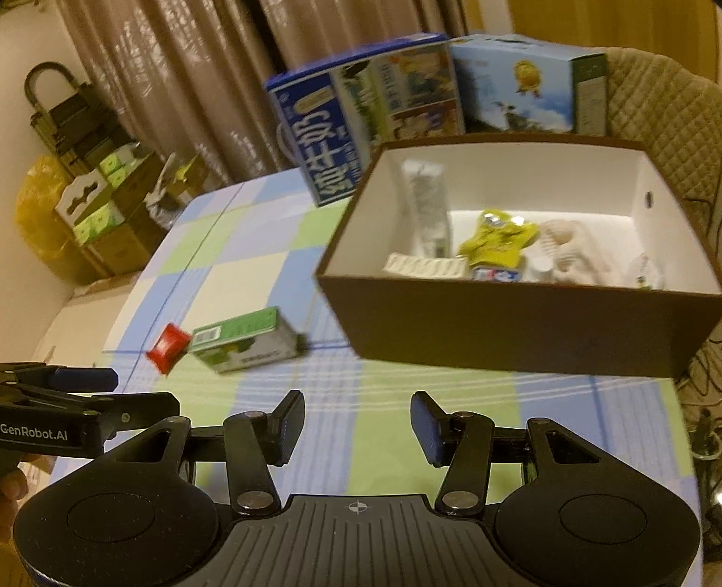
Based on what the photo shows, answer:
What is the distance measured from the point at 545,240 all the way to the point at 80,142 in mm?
2142

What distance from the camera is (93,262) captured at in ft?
4.10

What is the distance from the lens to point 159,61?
4.073 ft

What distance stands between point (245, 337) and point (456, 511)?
33.0cm

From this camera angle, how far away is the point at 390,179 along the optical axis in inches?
17.72

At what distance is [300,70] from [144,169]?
1.14 metres

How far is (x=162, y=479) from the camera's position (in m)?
0.06

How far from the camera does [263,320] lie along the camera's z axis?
0.36m

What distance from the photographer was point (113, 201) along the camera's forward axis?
102.9 cm

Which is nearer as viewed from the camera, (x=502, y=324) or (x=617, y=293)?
(x=617, y=293)

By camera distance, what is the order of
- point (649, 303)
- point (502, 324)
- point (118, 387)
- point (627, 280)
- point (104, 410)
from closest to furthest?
point (104, 410)
point (649, 303)
point (502, 324)
point (627, 280)
point (118, 387)

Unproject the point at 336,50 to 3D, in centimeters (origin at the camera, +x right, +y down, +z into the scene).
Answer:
(-10.1, -104.3, 124.1)

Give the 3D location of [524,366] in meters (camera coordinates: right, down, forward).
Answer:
(0.148, 0.064, 0.288)

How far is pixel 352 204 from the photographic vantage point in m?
0.35

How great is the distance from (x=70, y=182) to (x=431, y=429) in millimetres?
1931

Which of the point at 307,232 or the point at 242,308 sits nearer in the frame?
the point at 242,308

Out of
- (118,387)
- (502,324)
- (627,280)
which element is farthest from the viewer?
(118,387)

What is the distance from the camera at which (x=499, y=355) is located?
0.28 metres

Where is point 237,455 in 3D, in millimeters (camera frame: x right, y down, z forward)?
(-28, 36, 70)

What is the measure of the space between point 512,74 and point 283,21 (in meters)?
1.21

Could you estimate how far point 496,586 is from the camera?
0.03m

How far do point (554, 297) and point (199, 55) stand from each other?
1.77 metres

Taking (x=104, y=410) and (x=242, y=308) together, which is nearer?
(x=104, y=410)
